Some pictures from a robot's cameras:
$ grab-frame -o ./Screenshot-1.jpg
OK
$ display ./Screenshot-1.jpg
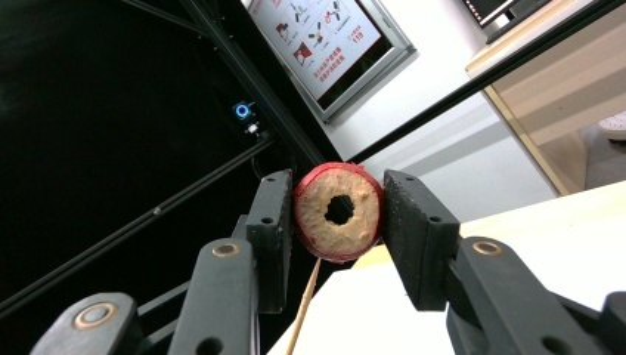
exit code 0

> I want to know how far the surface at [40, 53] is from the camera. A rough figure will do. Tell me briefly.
I'd estimate 115 centimeters.
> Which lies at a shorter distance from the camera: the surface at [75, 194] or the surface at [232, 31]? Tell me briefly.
That would be the surface at [75, 194].
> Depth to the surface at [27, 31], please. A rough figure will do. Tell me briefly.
The camera is 114 centimeters from the surface at [27, 31].
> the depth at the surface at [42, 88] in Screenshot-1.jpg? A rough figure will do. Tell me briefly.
Looks like 112 centimeters.
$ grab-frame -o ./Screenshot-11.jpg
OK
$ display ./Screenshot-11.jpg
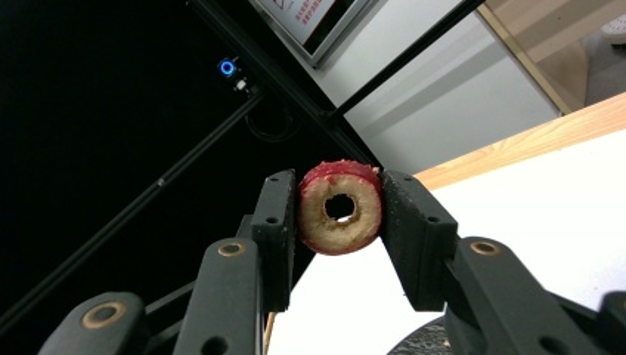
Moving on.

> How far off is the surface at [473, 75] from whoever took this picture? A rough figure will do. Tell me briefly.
Somewhere near 133 centimeters.
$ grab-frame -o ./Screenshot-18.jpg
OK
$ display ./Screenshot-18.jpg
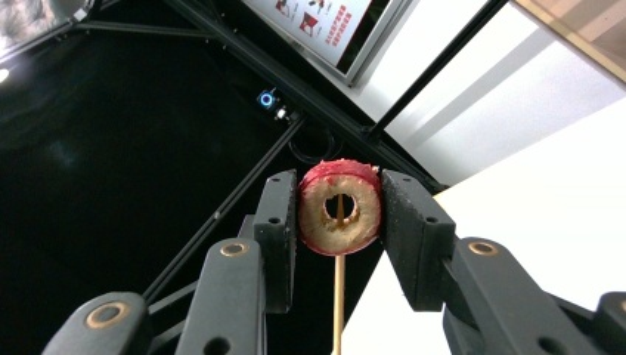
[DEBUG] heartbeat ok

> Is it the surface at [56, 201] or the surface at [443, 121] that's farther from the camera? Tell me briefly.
It's the surface at [443, 121].
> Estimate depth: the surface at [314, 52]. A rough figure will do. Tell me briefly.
About 165 centimeters.
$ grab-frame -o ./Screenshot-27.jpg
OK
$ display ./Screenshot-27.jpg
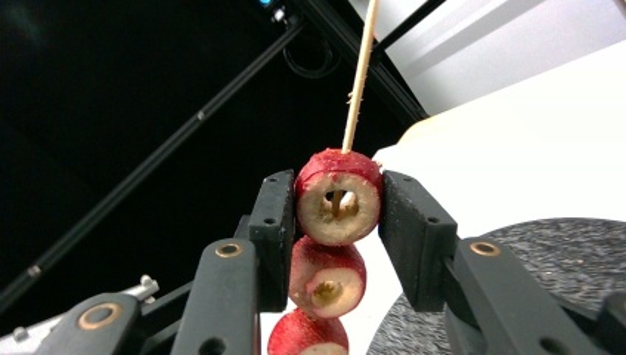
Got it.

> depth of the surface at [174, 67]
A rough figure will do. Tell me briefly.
It's roughly 124 centimeters from the lens.
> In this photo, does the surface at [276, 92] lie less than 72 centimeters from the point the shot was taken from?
nope
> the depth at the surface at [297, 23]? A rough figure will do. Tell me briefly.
The surface at [297, 23] sits about 143 centimeters away.
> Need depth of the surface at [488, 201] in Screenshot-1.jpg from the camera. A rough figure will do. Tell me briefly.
It's 144 centimeters away.
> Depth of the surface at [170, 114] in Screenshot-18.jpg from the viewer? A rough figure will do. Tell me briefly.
Roughly 138 centimeters from the viewpoint.
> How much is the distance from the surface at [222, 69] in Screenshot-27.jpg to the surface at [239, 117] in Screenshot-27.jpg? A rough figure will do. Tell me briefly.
Just about 21 centimeters.
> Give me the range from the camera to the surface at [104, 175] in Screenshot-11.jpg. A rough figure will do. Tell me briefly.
I'd estimate 116 centimeters.
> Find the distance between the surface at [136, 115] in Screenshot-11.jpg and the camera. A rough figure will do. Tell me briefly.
It's 125 centimeters away.
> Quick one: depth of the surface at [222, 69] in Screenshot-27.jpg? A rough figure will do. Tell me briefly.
Somewhere near 132 centimeters.
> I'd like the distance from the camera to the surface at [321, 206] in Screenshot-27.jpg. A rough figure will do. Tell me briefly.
That's 10 centimeters.
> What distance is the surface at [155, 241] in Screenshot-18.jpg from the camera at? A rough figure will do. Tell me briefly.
About 122 centimeters.
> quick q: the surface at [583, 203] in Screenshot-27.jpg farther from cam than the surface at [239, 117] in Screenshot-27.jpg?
nope
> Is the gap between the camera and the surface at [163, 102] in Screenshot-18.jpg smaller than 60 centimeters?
nope
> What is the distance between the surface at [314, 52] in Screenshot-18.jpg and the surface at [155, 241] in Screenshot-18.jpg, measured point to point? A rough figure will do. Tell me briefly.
I get 116 centimeters.
